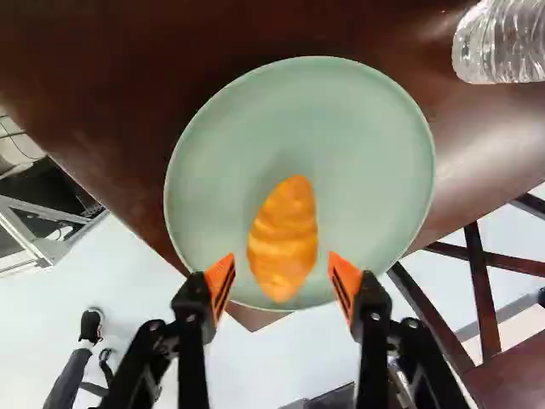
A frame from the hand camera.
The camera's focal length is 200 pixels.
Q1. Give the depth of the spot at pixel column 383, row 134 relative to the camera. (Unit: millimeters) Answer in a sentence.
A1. Relative to the camera, the spot at pixel column 383, row 134 sits at a depth of 175 mm.

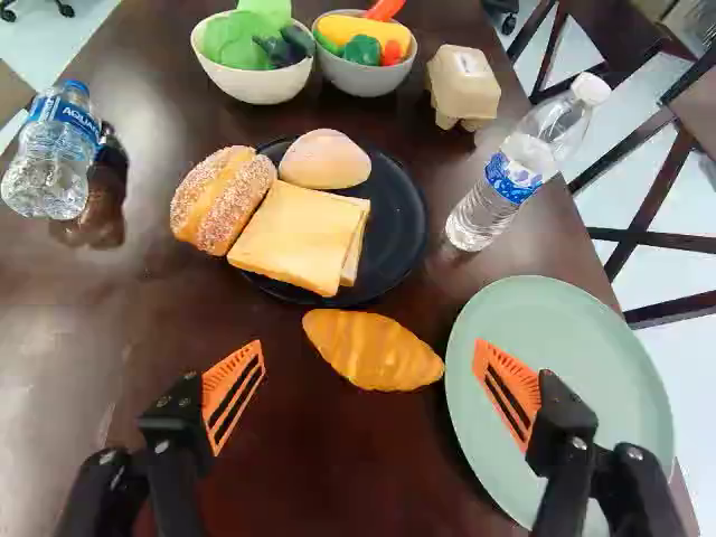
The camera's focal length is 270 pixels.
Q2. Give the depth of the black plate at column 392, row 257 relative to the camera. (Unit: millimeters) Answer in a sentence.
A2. Relative to the camera, the black plate at column 392, row 257 sits at a depth of 318 mm.

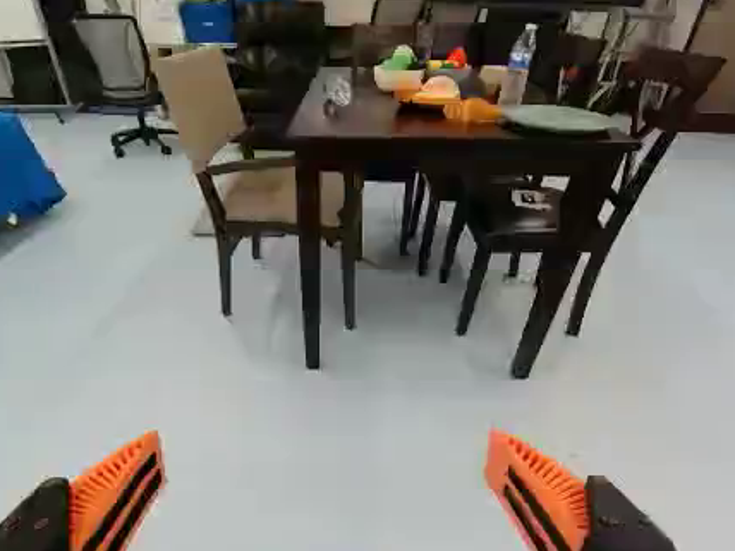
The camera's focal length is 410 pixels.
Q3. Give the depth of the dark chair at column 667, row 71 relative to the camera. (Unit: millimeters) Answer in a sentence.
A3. Relative to the camera, the dark chair at column 667, row 71 sits at a depth of 1247 mm.

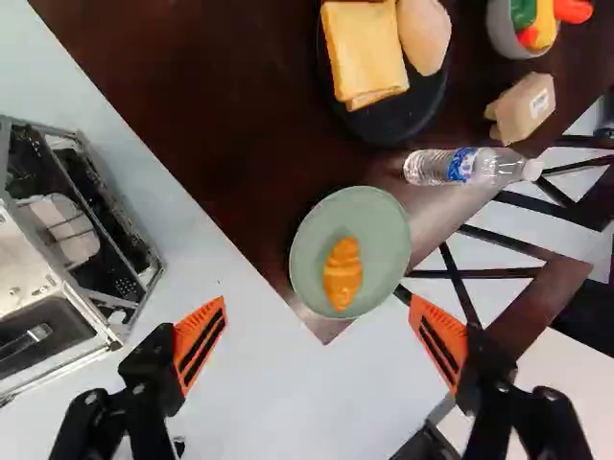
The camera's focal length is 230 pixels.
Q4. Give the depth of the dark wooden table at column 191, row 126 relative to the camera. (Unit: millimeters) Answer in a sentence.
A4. Relative to the camera, the dark wooden table at column 191, row 126 sits at a depth of 290 mm.

